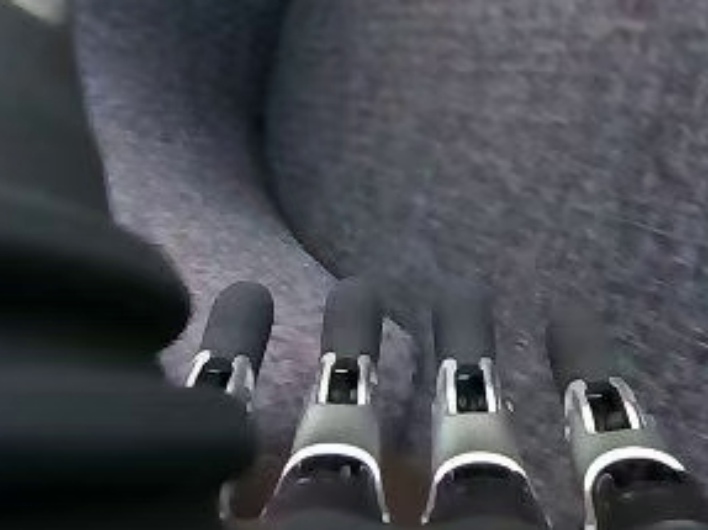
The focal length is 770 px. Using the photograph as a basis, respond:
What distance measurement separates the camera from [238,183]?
659mm

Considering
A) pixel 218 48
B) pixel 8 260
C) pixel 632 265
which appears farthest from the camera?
pixel 218 48

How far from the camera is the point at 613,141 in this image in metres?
0.361

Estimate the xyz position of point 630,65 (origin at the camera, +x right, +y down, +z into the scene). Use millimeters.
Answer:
(133, -98, 360)

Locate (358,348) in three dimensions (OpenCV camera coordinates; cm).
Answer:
(0.1, 1.5, 15.0)

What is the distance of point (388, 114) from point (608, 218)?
0.219 meters

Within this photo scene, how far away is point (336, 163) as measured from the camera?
1.927 ft

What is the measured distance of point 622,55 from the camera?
1.193ft

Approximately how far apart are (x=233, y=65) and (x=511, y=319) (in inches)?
18.21

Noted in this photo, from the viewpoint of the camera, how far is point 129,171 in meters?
0.596

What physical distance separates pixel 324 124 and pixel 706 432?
392 millimetres

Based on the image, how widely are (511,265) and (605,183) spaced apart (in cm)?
7.0

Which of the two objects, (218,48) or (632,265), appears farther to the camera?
(218,48)

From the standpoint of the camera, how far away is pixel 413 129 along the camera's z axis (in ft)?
1.655

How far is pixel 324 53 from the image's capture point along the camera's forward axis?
25.61 inches

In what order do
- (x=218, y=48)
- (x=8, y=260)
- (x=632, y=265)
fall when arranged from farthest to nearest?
(x=218, y=48) → (x=632, y=265) → (x=8, y=260)

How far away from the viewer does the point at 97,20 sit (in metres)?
0.693

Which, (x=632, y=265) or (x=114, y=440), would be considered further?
(x=632, y=265)

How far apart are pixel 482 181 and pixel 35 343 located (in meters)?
0.396

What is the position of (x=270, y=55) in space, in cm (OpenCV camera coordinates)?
(-8.9, -21.7, 76.6)

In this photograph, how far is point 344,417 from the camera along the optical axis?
13.0 cm

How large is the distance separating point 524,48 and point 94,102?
1.285ft

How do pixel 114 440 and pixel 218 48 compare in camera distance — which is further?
pixel 218 48
